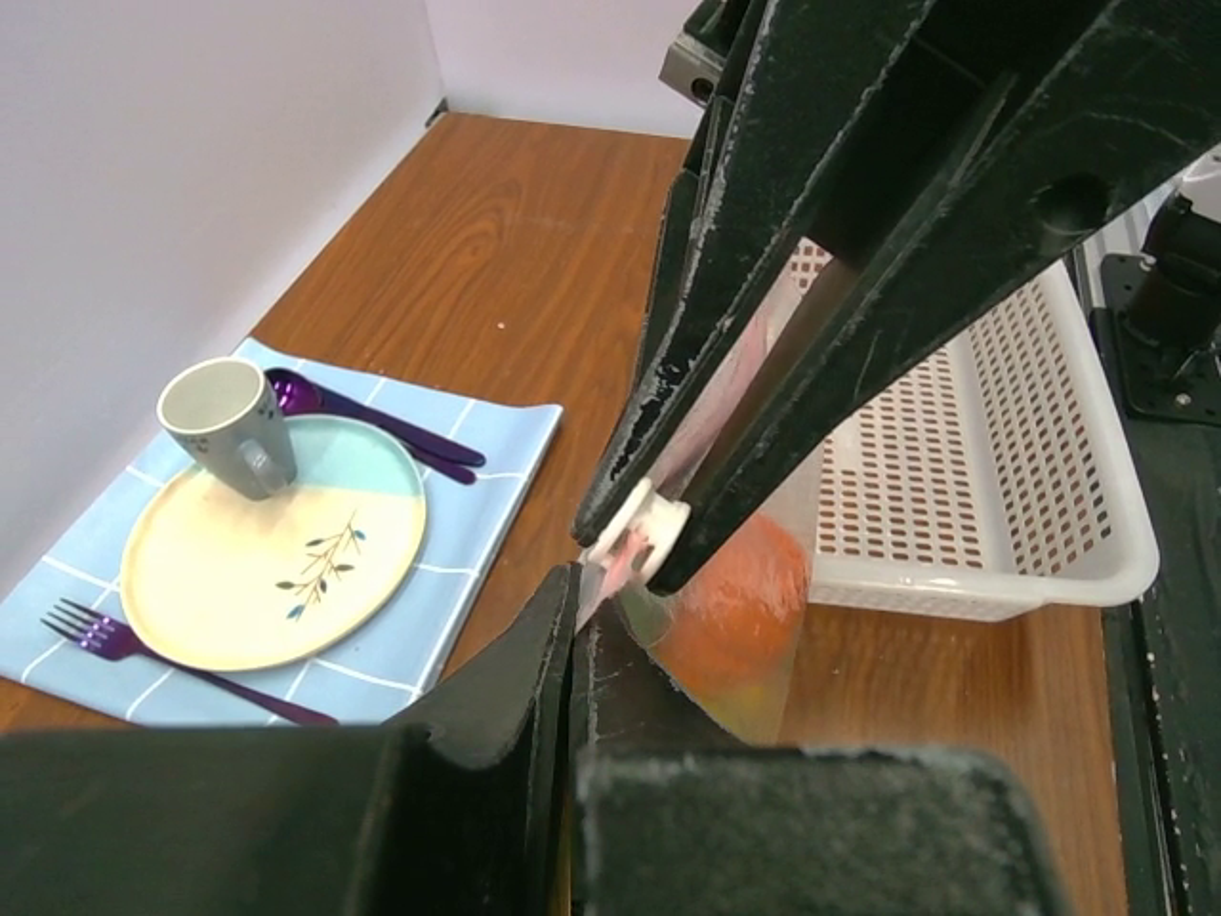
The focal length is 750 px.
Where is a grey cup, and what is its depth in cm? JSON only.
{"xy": [229, 424], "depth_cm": 46.8}
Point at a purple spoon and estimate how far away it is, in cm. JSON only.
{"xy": [296, 394], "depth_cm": 60.0}
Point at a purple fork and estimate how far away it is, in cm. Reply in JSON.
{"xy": [115, 640], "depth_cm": 47.8}
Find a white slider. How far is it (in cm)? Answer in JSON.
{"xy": [643, 525], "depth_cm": 12.3}
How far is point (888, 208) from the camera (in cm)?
10.7
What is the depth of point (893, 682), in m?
0.45
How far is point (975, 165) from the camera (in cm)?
8.7
